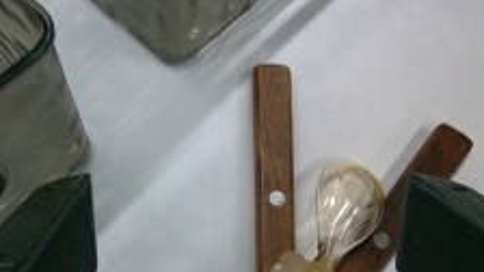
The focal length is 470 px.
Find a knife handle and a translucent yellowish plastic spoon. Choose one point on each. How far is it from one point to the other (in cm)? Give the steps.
Knife handle: pixel (275, 191), depth ≈ 17.7 cm
Translucent yellowish plastic spoon: pixel (351, 195), depth ≈ 18.0 cm
Gap in the image plane ≈ 3.0 cm
Depth gap = 18.0 - 17.7 = 0.3 cm
Total distance = √(gap in the image plane² + depth gap²) = √(3.0² + 0.3²) = 3.0 cm
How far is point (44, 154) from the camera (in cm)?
15.4
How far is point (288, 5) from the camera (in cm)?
22.1
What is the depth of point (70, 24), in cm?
21.1
